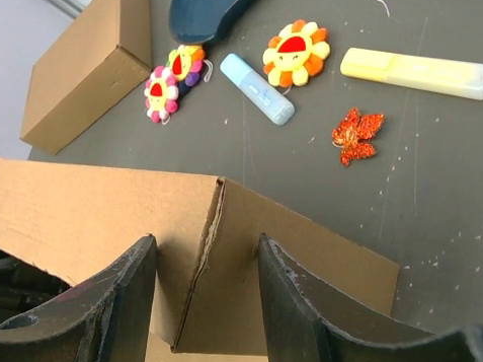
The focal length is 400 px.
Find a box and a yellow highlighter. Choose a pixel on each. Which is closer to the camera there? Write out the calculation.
Box: pixel (100, 58), depth: about 54.4 cm
Yellow highlighter: pixel (458, 78), depth: about 26.4 cm
Comparison: 26.4 < 54.4
Answer: yellow highlighter
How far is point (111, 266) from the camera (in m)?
0.11
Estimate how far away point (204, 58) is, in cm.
48.7
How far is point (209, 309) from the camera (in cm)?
13.5
